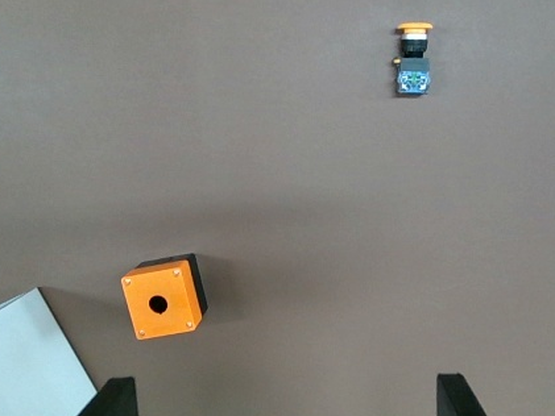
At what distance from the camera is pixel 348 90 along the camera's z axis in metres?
0.589

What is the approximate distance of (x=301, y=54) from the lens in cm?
58.8

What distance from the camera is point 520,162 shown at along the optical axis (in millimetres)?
581

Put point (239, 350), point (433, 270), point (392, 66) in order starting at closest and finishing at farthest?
point (392, 66) < point (433, 270) < point (239, 350)

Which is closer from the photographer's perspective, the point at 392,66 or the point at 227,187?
the point at 392,66

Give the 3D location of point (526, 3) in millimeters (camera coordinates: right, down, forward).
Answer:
(281, -232, 548)

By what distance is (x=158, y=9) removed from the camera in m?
0.597

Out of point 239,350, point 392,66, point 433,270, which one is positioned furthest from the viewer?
point 239,350

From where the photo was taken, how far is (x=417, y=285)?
2.040 feet

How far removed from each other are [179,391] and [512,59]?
1.917ft

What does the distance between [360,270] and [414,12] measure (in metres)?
0.311

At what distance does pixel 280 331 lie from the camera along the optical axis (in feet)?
2.143

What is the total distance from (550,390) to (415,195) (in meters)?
0.311

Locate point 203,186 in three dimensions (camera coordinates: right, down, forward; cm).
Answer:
(-8.8, -2.7, 62.9)

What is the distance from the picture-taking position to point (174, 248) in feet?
2.124

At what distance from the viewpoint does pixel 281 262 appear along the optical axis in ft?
2.087

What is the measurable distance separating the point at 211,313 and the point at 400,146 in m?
0.315

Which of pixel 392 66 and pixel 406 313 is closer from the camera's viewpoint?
pixel 392 66

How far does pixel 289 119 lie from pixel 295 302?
227 millimetres

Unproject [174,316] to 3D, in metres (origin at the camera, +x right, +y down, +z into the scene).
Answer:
(-0.117, 0.125, 0.599)

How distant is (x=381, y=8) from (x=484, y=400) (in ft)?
1.658

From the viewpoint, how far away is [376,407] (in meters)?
0.658
